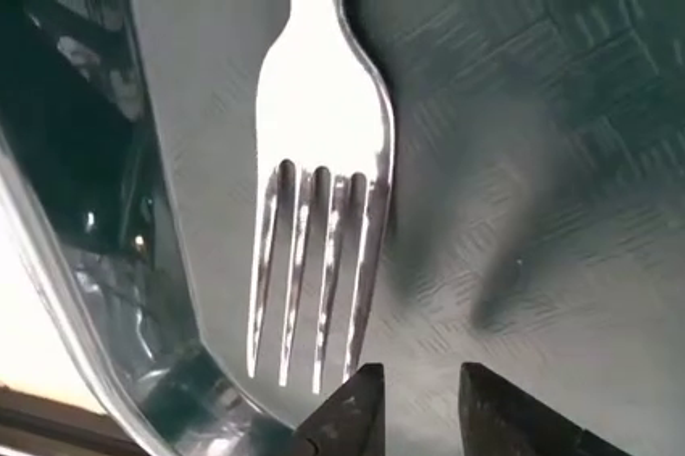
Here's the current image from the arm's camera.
How big a vertical shift, in the end effector's frame, aims the gripper at the fork at (323,113), in inches? Answer in JSON. Count down as positive.

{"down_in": -2.1}

Horizontally speaking, is the fork at (323,113) right of the tool tip? Answer in JSON.

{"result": false}

